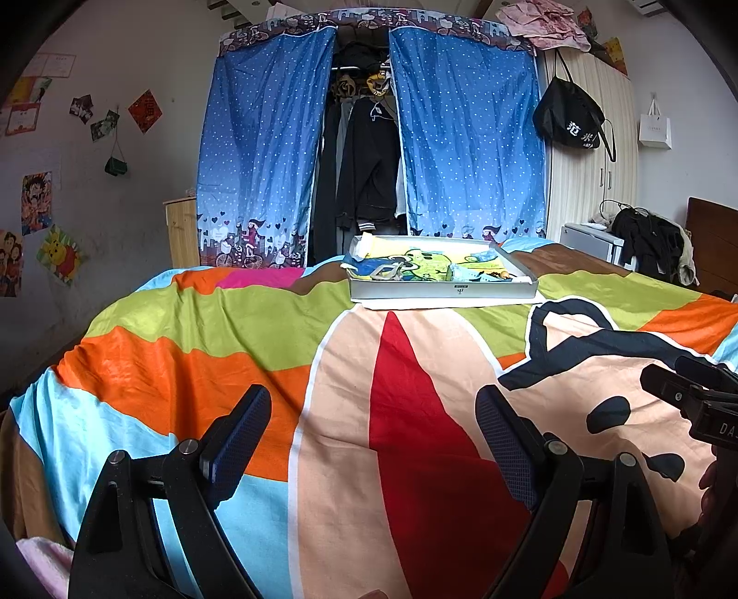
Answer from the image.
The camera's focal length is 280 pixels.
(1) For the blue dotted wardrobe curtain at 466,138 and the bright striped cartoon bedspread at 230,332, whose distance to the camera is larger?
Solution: blue dotted wardrobe curtain
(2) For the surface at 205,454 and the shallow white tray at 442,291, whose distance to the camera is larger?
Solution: shallow white tray at 442,291
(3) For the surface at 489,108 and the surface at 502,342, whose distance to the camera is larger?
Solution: surface at 489,108
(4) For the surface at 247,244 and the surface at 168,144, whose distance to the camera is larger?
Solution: surface at 168,144
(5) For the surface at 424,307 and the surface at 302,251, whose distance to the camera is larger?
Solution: surface at 302,251
